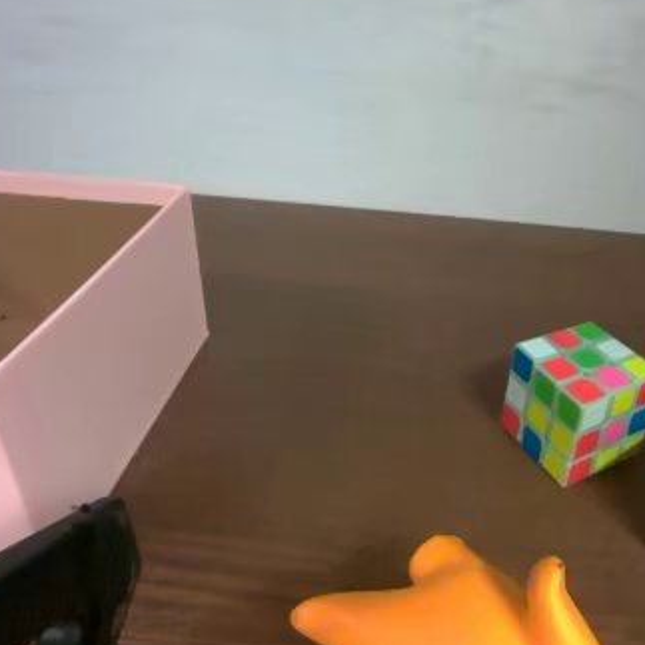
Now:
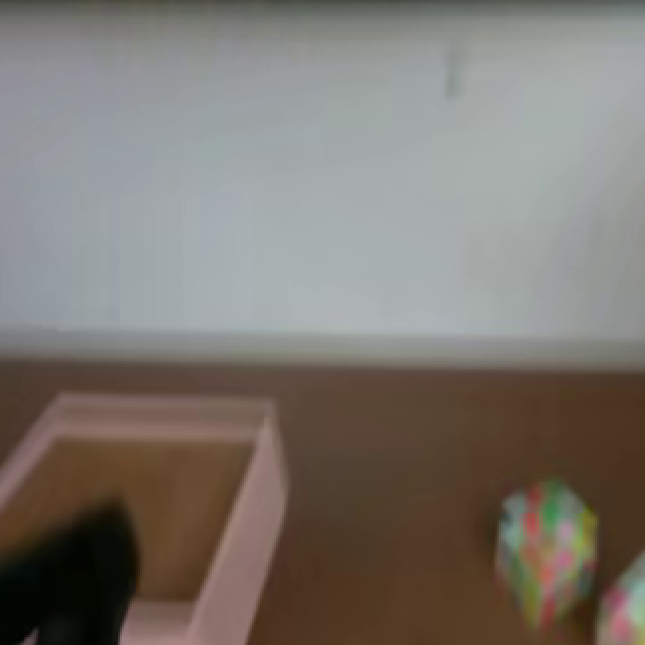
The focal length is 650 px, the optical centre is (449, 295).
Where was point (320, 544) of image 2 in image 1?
[246, 381]
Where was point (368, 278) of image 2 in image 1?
[343, 96]
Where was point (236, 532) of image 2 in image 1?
[98, 289]
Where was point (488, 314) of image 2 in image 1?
[493, 160]
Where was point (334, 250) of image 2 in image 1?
[301, 51]
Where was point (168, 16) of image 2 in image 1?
out of view
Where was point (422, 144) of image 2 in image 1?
out of view
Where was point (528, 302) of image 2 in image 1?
[544, 146]
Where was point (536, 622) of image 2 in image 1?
[563, 488]
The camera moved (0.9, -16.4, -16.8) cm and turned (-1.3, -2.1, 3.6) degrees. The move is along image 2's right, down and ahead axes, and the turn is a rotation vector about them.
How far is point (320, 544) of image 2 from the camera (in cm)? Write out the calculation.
Match in image 1: (246, 381)
Lens distortion: small
Without the rotation = (246, 381) rotated by (1.3, 2.1, -3.6) degrees = (278, 377)
Shift in y = 377 - 544 = -167 px
Pixels from centre = 377 - 295 = 82 px
Depth = (focal length × move down - pixels from centre × move ahead) / shift = (650 × (-16.4) - 82 × (-16.8)) / (-167) = (-10660 - (-1377.6)) / (-167) = -9282.4 / (-167) = 55.6 cm
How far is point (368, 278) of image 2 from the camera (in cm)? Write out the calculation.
Match in image 1: (343, 96)
Lens distortion: small
Without the rotation = (343, 96) rotated by (1.3, 2.1, -3.6) degrees = (354, 87)
Shift in y = 87 - 278 = -191 px
Pixels from centre = 87 - 295 = -208 px
Depth = (focal length × move down - pixels from centre × move ahead) / shift = (650 × (-16.4) - (-208) × (-16.8)) / (-191) = (-10660 - 3494.4) / (-191) = -14154.4 / (-191) = 74.1 cm
